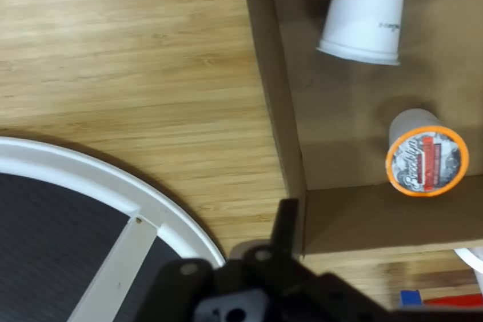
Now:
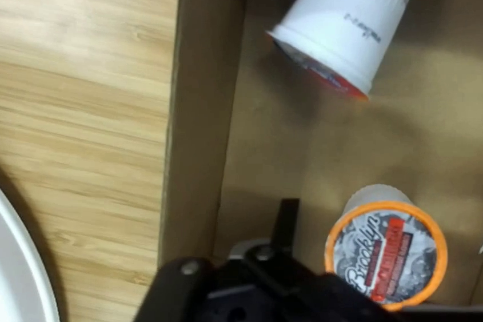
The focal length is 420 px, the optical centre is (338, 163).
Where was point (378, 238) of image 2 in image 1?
[419, 152]
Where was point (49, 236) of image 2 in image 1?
[196, 209]
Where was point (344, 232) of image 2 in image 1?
[395, 155]
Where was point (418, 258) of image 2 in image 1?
[448, 157]
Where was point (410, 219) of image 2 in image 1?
[436, 134]
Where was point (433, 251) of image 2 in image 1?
[457, 150]
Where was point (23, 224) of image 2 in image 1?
[178, 207]
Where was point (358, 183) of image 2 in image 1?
[392, 113]
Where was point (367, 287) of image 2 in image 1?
[420, 184]
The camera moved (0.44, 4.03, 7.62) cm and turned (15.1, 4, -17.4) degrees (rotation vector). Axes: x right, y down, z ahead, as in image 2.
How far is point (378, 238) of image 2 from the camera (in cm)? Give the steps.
Same point in image 1: (419, 152)
Lens distortion: small
With the camera's turn undone = (419, 152) rotated by (-15.1, -4, 17.4) degrees = (374, 284)
Parallax in y = 284 - 238 = 46 px
Pixels from centre = 284 - 163 = 121 px
Depth = (focal length × move down - pixels from centre × move ahead) / parallax = (420 × 4.03 - 121 × 7.62) / 46 = (1692.6 - 922.02) / 46 = 770.58 / 46 = 16.8 cm
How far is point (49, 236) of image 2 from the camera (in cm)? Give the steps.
Same point in image 1: (196, 209)
Lens distortion: small
With the camera's turn undone = (196, 209) rotated by (-15.1, -4, 17.4) degrees = (129, 274)
Parallax in x = 129 - 49 = 80 px
Pixels from centre = 129 - 338 = -209 px
Depth = (focal length × move right - pixels from centre × move ahead) / parallax = (420 × 0.44 - (-209) × 7.62) / 80 = (184.8 - (-1592.58)) / 80 = 1777.38 / 80 = 22.2 cm
